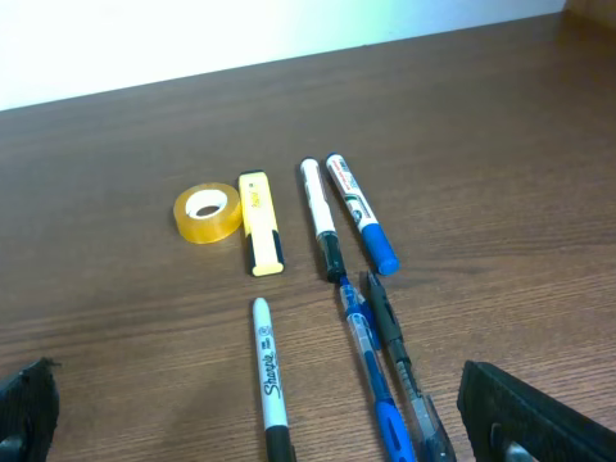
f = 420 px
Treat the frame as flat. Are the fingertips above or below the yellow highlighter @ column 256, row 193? Below
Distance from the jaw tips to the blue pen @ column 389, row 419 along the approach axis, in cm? About 8.1 centimetres
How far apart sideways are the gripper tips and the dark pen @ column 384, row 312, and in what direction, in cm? 7.5 centimetres right
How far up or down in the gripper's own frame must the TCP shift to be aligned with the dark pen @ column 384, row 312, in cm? 8.3 centimetres down
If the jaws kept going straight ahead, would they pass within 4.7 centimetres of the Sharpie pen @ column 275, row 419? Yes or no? No
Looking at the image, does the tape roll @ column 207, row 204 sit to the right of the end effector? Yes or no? No
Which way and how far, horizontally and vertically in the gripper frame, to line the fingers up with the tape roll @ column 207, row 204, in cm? 4.7 centimetres left, 5.5 centimetres down
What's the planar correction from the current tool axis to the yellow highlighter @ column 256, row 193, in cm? 0.7 centimetres left, 4.6 centimetres down
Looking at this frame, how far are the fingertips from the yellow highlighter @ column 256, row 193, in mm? About 263 millimetres
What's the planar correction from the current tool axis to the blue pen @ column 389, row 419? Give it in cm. 6.5 centimetres right, 10.5 centimetres down
